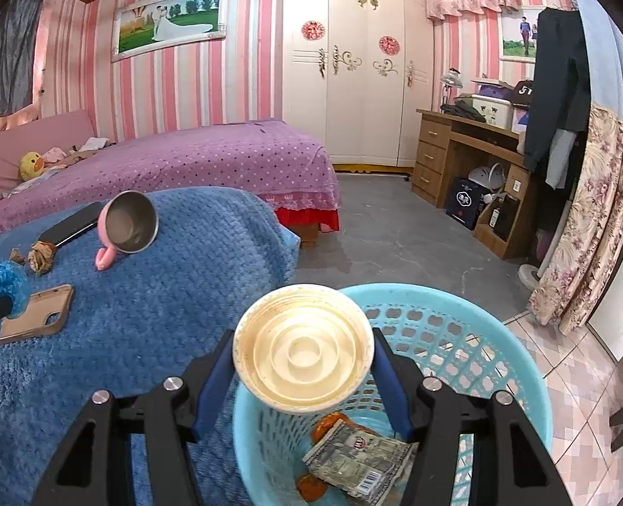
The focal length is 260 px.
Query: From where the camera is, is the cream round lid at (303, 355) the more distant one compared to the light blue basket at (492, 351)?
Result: No.
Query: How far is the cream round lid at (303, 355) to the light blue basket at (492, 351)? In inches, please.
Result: 8.4 inches.
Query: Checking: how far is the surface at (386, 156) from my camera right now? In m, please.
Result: 2.516 metres.
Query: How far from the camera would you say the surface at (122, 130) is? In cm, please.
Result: 219.2 centimetres.
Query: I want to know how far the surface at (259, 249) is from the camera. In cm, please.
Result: 39.0 centimetres.
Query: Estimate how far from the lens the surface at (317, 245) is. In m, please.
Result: 1.310 metres.
